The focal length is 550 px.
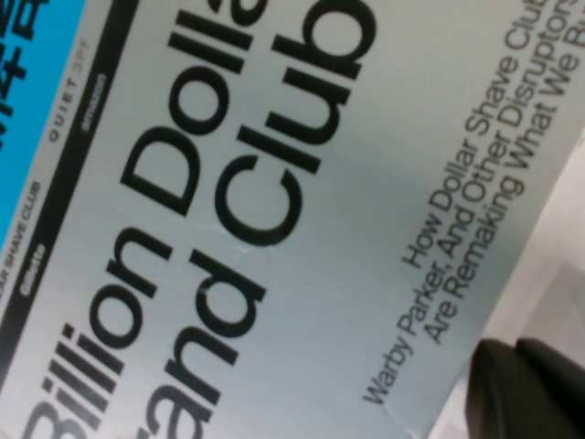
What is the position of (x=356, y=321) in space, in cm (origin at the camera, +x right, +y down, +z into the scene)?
(1.5, 2.0, 11.7)

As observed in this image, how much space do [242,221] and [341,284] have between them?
0.087 feet

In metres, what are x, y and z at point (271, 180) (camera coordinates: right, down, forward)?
(-0.003, -0.010, 0.122)

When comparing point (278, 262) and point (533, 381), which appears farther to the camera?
point (278, 262)

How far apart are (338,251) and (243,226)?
23 mm

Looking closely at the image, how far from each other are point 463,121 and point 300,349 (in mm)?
59

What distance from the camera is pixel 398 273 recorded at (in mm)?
114

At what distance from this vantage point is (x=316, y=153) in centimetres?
11.8

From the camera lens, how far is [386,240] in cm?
11.4

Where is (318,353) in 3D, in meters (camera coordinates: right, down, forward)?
(0.007, 0.028, 0.120)

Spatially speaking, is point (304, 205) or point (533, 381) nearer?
point (533, 381)

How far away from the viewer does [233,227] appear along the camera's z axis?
0.412ft

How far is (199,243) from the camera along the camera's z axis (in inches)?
5.08

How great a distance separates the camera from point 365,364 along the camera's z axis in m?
0.117

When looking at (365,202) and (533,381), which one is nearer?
(533,381)

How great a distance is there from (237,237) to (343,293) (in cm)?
2.7

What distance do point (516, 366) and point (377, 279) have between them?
0.099 ft

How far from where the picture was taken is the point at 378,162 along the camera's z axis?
0.114 metres

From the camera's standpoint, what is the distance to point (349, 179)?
0.380 feet

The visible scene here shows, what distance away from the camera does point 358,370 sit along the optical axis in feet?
0.384

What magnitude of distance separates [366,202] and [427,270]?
1.9 centimetres
